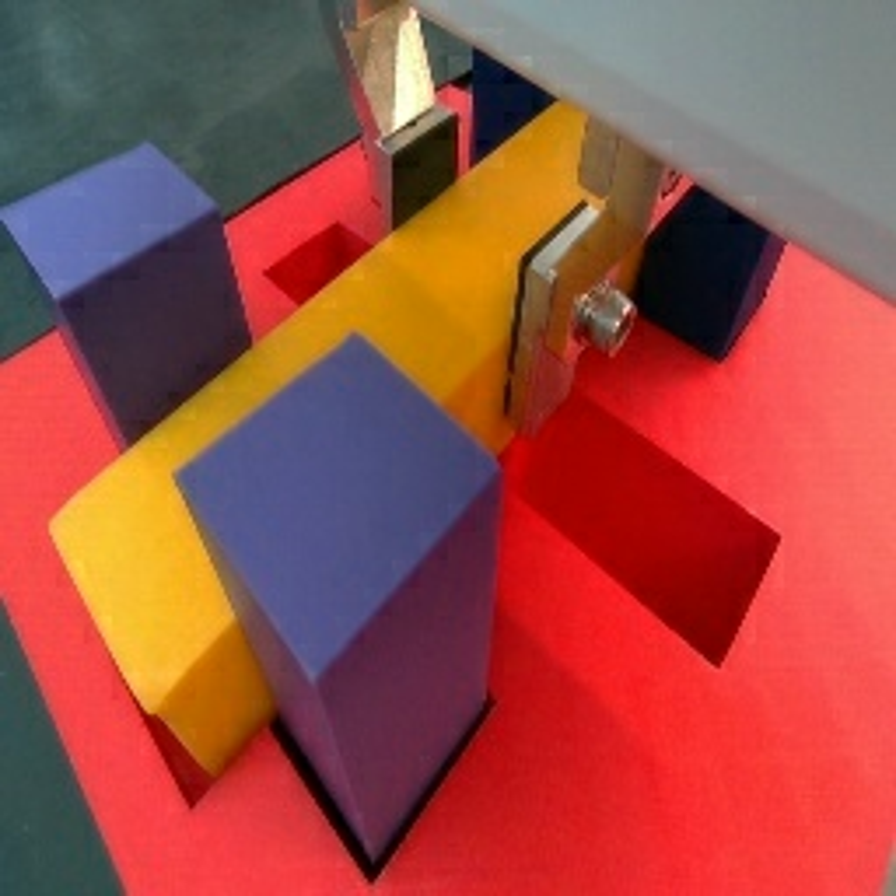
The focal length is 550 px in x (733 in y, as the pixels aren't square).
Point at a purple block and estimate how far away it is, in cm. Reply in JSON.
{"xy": [351, 526], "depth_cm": 6.8}
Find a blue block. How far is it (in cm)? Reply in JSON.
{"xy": [708, 267], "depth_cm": 14.8}
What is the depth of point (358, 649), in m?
0.063
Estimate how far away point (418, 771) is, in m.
0.096
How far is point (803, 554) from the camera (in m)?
0.124
